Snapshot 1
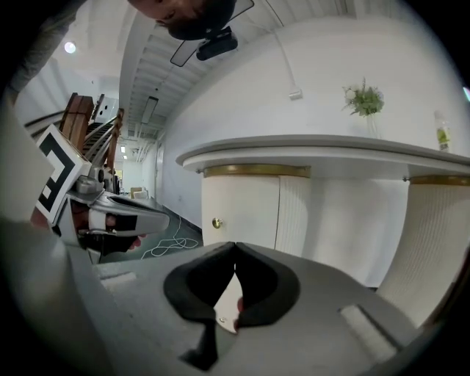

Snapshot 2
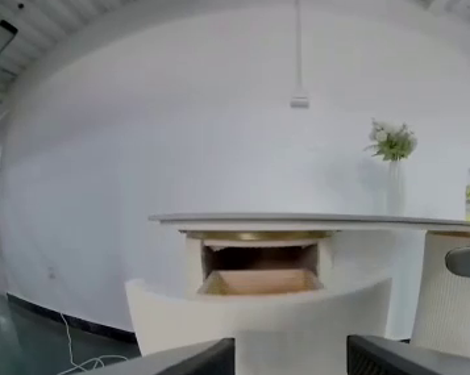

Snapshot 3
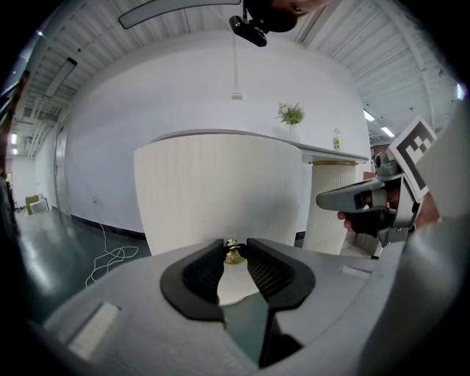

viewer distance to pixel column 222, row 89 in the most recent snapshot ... 0.76 m
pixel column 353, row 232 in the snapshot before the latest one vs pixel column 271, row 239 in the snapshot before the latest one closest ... pixel column 271, row 239 in the snapshot before the latest one
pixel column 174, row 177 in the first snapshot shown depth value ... 1.94 m
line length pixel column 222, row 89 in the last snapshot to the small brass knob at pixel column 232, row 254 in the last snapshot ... 1.14 m
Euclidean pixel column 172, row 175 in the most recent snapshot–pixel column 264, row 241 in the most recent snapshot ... 0.11 m
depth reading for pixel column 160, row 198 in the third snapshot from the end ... 2.75 m
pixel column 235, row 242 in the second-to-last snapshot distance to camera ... 0.37 m
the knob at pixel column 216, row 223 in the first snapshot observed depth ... 0.26 m
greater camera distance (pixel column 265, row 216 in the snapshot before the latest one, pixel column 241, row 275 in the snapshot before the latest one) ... pixel column 241, row 275 in the snapshot before the latest one
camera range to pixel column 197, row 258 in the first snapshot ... 0.07 m
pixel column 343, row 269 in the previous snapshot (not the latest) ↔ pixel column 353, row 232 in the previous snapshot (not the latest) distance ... 0.18 m
